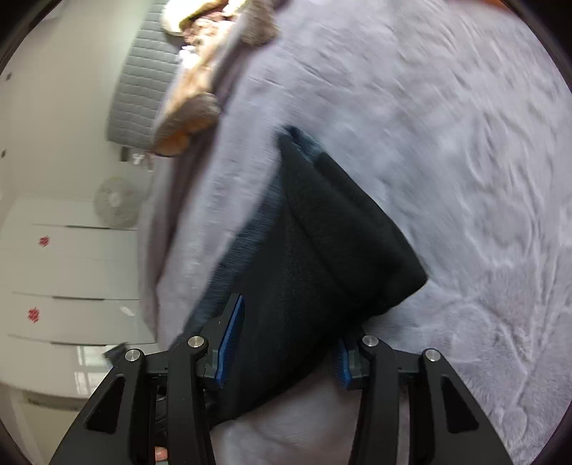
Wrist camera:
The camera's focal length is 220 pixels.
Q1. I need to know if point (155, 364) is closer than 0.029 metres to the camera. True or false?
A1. False

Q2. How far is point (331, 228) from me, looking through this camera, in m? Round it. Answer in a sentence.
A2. Point (331, 228) lies at roughly 0.10 metres from the camera.

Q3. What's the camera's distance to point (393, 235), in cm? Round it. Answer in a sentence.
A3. Along the camera's viewing axis, point (393, 235) is 9 centimetres out.

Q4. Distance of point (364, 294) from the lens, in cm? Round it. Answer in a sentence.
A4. The distance from the camera to point (364, 294) is 8 centimetres.

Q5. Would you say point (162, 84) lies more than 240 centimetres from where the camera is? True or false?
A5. False

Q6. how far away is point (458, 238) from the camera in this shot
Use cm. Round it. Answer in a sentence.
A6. Measured from the camera, point (458, 238) is 7 centimetres away.

